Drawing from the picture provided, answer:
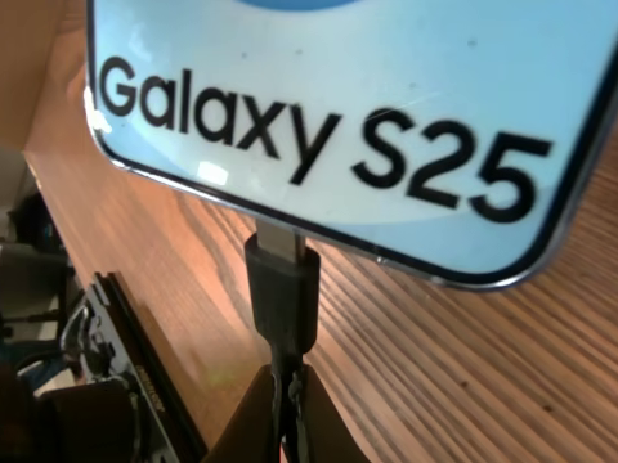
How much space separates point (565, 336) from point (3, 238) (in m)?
2.370

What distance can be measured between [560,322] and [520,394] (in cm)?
3.3

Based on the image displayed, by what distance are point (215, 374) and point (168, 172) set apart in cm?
25.8

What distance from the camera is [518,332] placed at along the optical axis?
6.81 inches

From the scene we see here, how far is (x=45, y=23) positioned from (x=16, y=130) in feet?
0.545

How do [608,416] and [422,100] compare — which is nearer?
[422,100]

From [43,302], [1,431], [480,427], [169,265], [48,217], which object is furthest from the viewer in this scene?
[43,302]

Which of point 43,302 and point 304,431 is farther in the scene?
point 43,302

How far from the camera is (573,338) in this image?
6.33 inches

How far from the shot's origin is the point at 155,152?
6.2 cm

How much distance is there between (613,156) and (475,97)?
0.152 metres

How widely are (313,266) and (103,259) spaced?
402mm

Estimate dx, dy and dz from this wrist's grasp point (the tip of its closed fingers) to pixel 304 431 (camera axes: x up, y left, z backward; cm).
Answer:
(0.4, -0.4, 3.2)

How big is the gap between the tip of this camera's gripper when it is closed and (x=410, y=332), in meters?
0.121

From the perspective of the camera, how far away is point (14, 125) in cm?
60.9

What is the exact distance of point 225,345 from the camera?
0.287 m

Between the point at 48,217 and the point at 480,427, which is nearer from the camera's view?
the point at 480,427

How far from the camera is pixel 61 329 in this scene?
7.330 ft

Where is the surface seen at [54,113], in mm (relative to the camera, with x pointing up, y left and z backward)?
(164, 354, -559)

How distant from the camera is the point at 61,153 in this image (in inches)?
20.76

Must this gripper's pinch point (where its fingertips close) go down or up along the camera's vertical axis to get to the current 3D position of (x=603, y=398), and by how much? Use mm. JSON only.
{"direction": "down", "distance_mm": 25}

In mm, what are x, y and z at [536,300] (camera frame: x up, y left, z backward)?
(-27, -90, -170)

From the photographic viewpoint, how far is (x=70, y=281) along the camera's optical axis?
2228mm

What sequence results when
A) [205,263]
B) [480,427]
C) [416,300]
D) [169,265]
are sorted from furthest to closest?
[169,265] → [205,263] → [416,300] → [480,427]

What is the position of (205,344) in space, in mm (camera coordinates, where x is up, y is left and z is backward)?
(-82, 76, -302)

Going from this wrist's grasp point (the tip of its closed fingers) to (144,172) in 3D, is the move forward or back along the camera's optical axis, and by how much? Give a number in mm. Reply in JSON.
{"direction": "back", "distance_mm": 30}

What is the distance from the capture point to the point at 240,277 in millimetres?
284
